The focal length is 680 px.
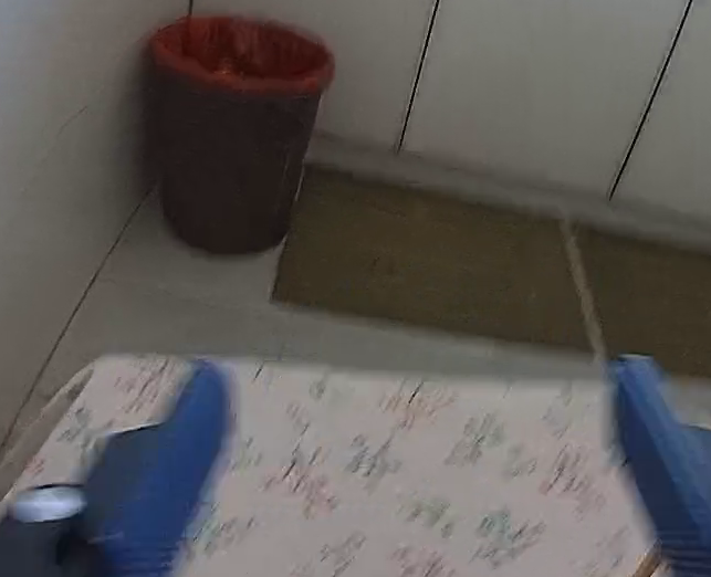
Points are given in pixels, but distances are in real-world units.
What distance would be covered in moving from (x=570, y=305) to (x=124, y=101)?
2.513 ft

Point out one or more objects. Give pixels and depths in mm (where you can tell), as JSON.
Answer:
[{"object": "red liner", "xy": [299, 67]}, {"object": "floral cloth", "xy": [358, 538], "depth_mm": 445}]

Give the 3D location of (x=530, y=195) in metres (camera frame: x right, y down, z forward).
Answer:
(0.328, -0.173, 1.245)

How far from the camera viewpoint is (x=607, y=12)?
984 mm

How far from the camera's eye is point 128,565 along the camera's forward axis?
0.247 feet

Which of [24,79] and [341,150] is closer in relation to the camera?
[24,79]

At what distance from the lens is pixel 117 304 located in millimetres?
926

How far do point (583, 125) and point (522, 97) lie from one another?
124 millimetres

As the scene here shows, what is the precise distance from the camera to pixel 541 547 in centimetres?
45.8

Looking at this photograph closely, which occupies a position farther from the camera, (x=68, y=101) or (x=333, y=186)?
(x=333, y=186)

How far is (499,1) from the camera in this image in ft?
3.27

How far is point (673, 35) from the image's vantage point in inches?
38.98

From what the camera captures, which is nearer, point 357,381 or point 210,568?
point 210,568

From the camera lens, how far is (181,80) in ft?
2.77

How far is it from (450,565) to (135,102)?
775 mm

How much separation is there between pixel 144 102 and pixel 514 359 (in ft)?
2.20

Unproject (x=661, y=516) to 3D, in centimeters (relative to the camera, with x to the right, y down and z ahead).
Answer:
(4.2, 3.4, 8.6)

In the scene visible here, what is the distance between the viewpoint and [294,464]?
0.48m
